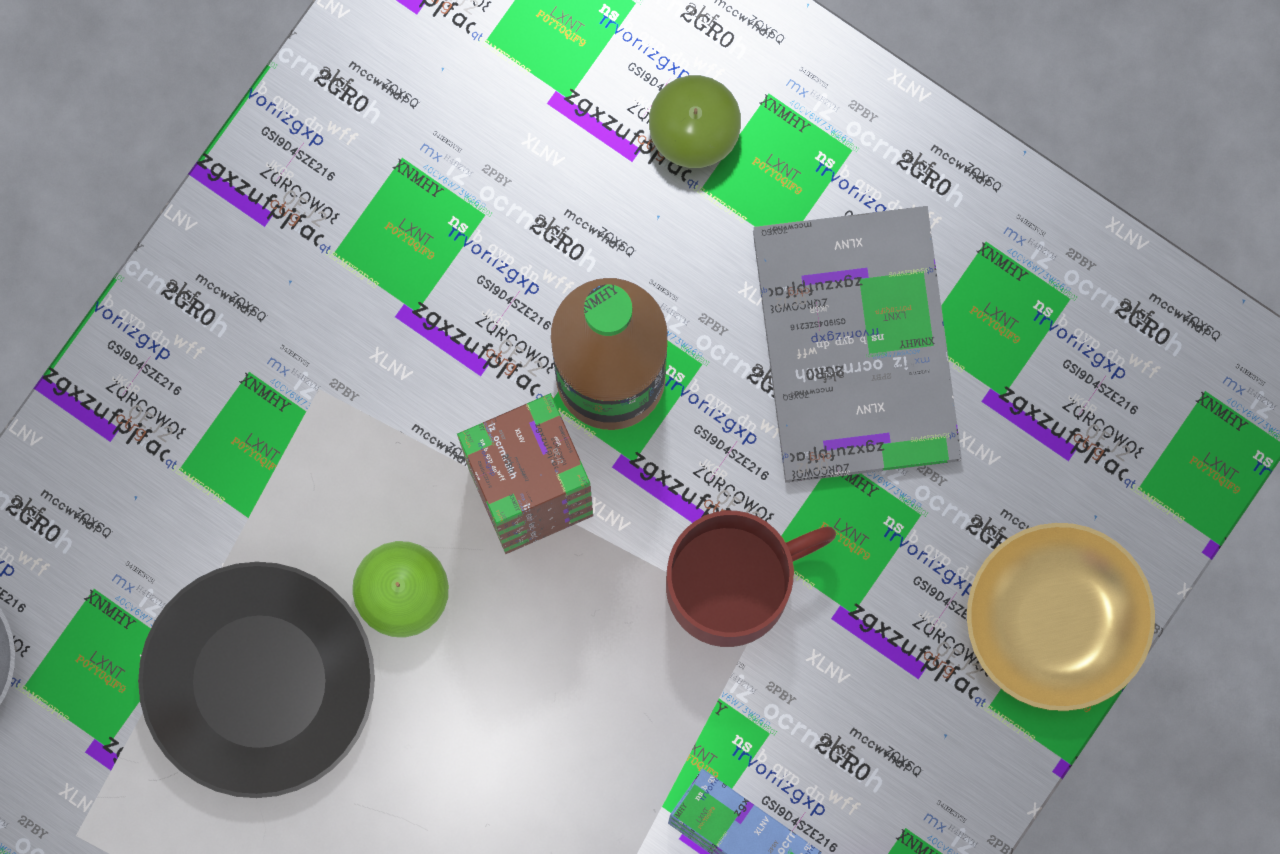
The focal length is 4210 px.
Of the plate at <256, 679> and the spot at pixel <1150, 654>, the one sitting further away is the spot at pixel <1150, 654>.
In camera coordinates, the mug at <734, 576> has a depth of 2.89m.
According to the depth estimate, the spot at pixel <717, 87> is 2.89m from the camera.
